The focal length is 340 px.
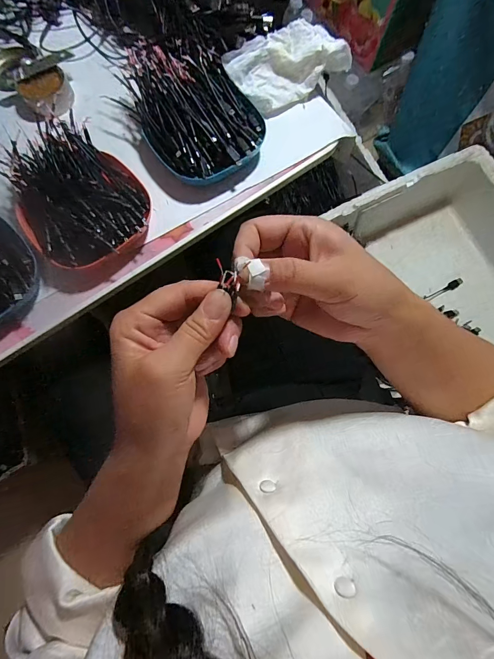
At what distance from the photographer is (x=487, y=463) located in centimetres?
20.7

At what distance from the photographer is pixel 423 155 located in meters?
0.790

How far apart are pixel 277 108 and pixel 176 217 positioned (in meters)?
0.201

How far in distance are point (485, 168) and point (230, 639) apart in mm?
807

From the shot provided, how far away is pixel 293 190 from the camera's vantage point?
0.909 meters

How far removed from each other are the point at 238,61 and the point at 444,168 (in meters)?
0.460

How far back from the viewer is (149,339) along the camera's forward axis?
204 mm

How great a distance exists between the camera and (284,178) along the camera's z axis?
0.444 metres

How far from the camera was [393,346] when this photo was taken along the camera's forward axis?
0.853 ft

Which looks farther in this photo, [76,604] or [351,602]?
[76,604]

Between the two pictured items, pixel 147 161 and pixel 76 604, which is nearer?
pixel 76 604

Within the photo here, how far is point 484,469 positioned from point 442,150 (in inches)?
31.01

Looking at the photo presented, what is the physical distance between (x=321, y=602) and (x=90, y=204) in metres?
0.398

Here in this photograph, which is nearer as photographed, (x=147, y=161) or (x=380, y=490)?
(x=380, y=490)

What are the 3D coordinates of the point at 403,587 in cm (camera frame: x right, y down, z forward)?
(7.9, 13.1, 17.2)

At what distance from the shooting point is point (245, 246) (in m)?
0.219

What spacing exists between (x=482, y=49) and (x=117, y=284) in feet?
2.354

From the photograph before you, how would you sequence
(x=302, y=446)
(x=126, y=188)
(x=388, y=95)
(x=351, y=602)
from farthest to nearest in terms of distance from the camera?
1. (x=388, y=95)
2. (x=126, y=188)
3. (x=302, y=446)
4. (x=351, y=602)

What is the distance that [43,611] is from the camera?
23.2 cm

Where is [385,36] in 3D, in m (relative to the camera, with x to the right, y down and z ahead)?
(0.306, -0.647, 0.751)

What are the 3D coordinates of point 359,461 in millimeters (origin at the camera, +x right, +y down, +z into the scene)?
(79, 92, 237)

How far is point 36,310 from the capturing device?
39.3cm

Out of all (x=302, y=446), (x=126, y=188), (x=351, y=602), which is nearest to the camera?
(x=351, y=602)
